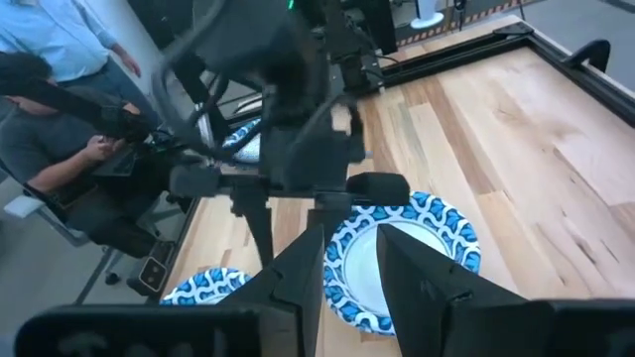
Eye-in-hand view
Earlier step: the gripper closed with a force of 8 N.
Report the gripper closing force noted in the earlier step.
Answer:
8 N
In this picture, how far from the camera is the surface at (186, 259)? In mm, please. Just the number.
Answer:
556
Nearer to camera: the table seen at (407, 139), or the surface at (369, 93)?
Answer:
table seen at (407, 139)
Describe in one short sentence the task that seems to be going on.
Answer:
A robot arm seems to be handling patterned tableware on a wooden table.
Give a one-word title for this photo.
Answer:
Robotics
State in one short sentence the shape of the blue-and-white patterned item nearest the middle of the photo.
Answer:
It is round.
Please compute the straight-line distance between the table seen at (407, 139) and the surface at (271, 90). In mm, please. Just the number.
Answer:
408
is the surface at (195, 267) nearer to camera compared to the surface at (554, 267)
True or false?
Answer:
False
